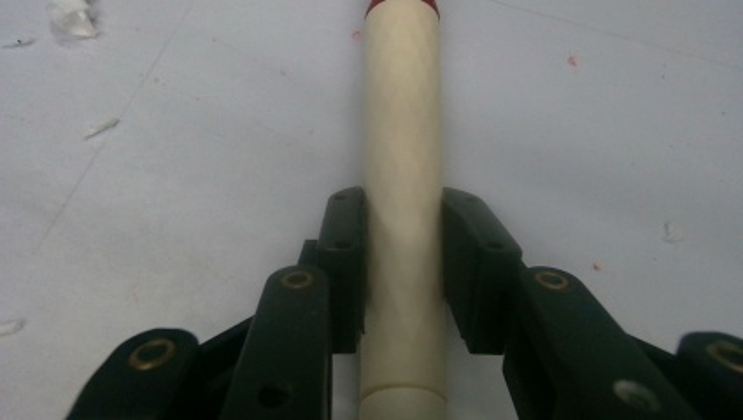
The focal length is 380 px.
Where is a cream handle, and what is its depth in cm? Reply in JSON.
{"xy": [402, 165], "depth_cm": 9.1}
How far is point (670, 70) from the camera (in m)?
0.135
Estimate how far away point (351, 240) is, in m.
0.075
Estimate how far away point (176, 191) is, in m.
0.115
